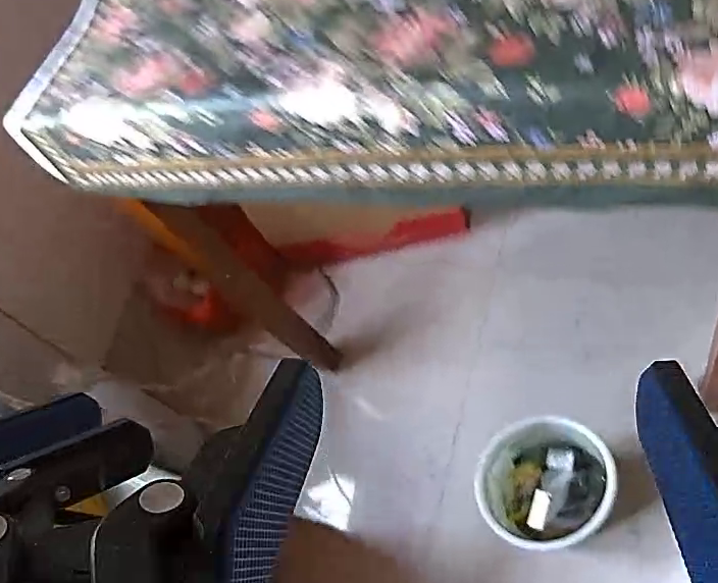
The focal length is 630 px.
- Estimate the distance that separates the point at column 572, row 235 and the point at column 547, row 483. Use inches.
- 19.1 inches
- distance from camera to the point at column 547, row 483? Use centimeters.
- 82.7 centimeters
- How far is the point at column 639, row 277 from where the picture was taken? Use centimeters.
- 101.1 centimeters
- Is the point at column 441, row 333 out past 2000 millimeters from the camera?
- nope
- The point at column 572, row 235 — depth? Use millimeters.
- 1102 millimeters
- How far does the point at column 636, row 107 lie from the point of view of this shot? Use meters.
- 0.320 meters
